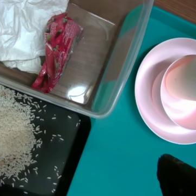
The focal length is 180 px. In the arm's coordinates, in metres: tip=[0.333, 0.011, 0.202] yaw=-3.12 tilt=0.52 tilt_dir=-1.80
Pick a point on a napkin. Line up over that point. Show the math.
Napkin: pixel (16, 27)
Spot straight below the gripper: (56, 123)
Error right in the image ≈ -0.062 m
Error up in the image ≈ 0.145 m
Image right, in the arm's axes = (cos(yaw), sin(yaw)) = (cos(-3.12), sin(-3.12)) = (-1.000, -0.022)
Image up, in the arm's axes = (-sin(yaw), cos(yaw)) = (0.022, -1.000)
Move = error right × image right + error up × image up = -0.062 × (-1.000, -0.022) + 0.145 × (0.022, -1.000) = (0.065, -0.144) m
Target = tip + move = (0.333, 0.011) + (0.065, -0.144) = (0.398, -0.133) m
Length of the move = √(0.065² + (-0.144)²) = 0.158 m
Already lined up (within 0.02 m)? 0.158 ≥ 0.02, so no
